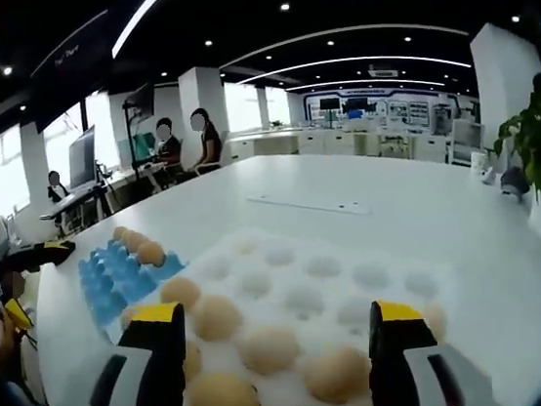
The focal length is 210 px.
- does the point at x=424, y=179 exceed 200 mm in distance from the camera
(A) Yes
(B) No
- A
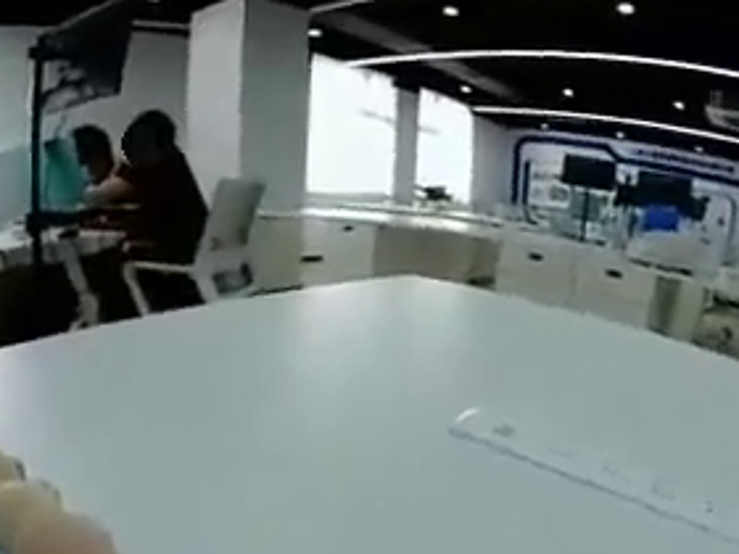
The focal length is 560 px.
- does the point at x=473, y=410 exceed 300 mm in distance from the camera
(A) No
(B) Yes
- B
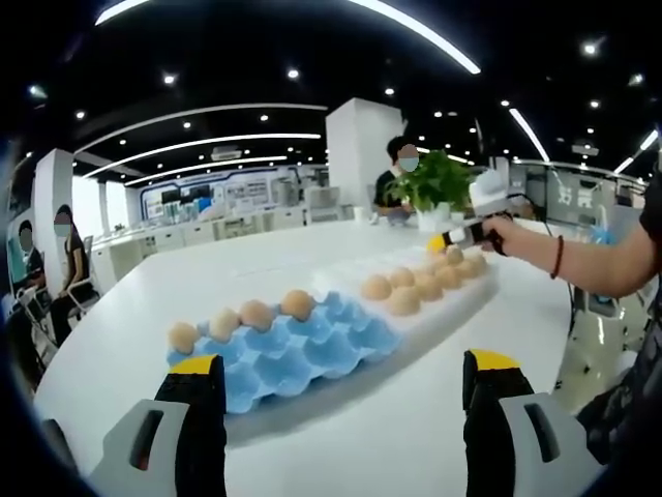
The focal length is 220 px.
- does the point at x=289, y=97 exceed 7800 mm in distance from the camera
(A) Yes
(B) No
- B
